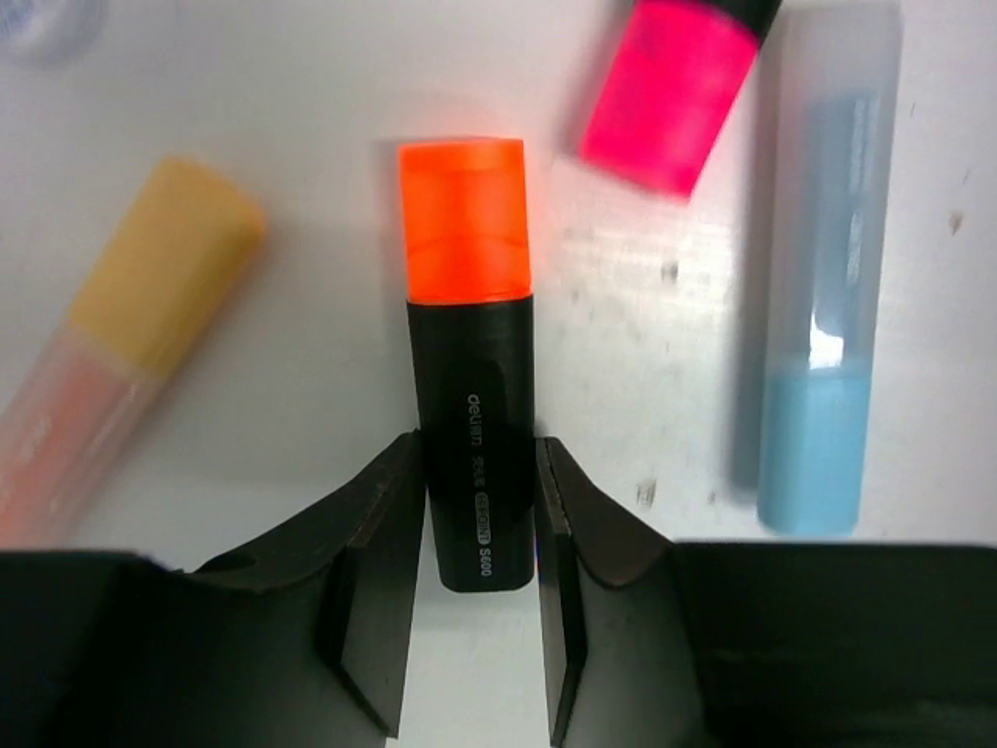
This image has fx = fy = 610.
Question: The orange-capped black marker — real length?
Answer: Roughly 0.098 m

Question: What's the distance between the orange-capped black marker at (465, 186) and the pink highlighter at (687, 53)?
Answer: Roughly 0.049 m

Question: The orange-capped black marker width?
Answer: Roughly 0.025 m

